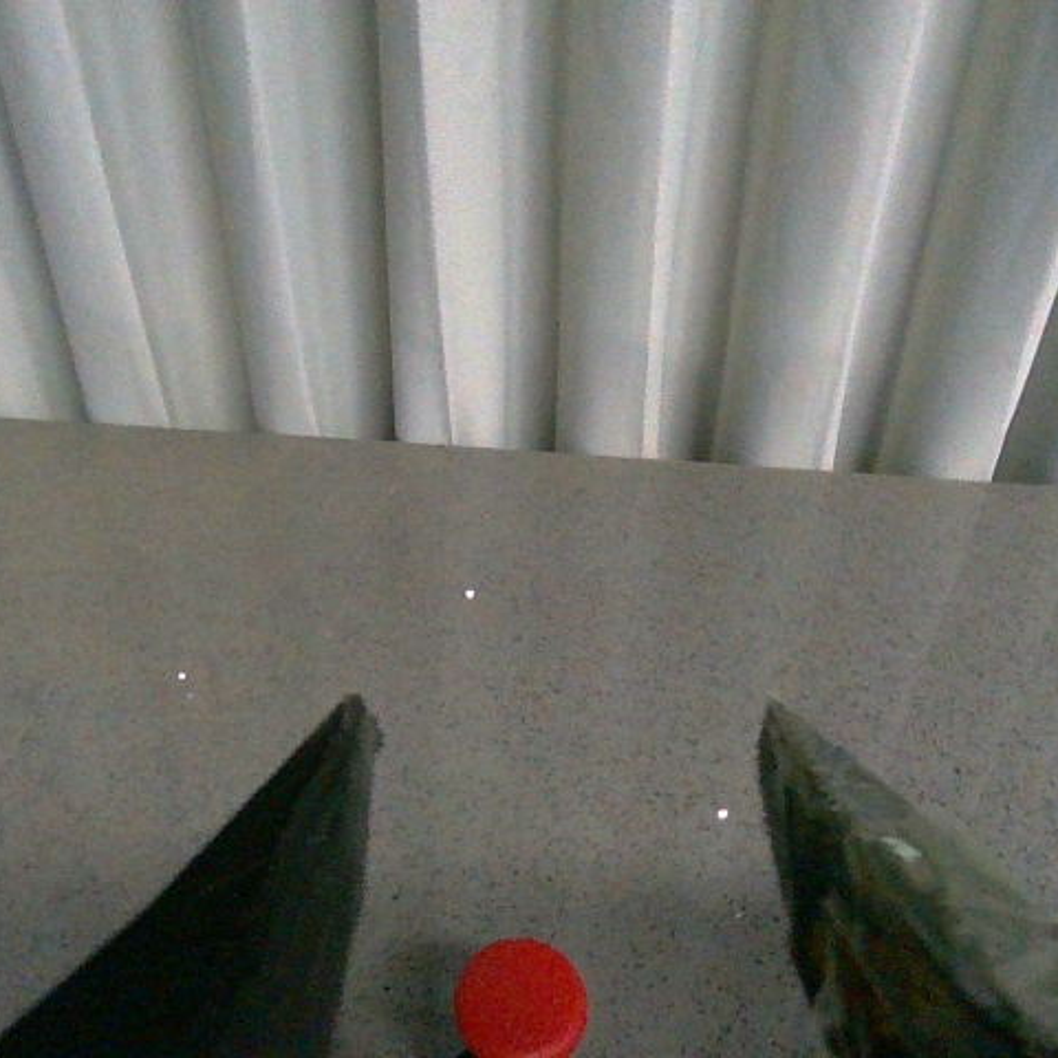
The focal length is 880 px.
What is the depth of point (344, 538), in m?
0.60
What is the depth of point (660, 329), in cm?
63.4
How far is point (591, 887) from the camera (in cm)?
35.8
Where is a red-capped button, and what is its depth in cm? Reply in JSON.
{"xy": [521, 997], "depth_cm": 24.3}
